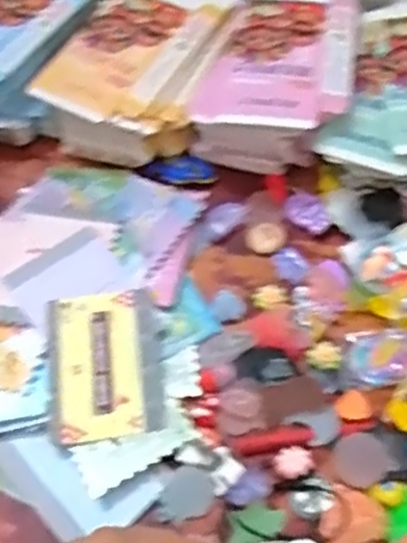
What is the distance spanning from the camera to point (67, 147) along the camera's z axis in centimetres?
51.3

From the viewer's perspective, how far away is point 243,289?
1.487ft

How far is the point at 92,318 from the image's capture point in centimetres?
43.2

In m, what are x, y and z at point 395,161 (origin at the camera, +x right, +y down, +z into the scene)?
(0.124, -0.071, 0.446)

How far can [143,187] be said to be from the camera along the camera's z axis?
1.625ft

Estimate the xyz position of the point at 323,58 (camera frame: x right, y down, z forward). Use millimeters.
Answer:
(82, -146, 471)

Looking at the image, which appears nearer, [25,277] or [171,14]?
[25,277]

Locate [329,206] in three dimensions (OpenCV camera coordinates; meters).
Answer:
(0.085, -0.044, 0.470)

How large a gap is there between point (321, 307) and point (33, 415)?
17.9cm

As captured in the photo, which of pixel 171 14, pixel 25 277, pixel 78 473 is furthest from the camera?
pixel 171 14

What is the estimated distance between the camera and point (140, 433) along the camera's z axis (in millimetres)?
401

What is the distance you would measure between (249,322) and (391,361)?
8.9 centimetres

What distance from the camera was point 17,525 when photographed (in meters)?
0.39

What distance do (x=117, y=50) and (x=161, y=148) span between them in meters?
0.08

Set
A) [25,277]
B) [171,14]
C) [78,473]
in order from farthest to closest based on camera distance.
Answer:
[171,14], [25,277], [78,473]

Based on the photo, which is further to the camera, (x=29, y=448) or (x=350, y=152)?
(x=350, y=152)

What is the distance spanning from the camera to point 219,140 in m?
0.48

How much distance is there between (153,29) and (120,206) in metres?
0.14

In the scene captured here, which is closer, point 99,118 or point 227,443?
point 227,443

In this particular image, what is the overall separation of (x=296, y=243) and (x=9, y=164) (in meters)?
0.21

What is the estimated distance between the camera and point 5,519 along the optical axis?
39.6 centimetres

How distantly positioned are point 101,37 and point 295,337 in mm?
259

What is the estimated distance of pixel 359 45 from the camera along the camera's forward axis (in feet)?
1.58
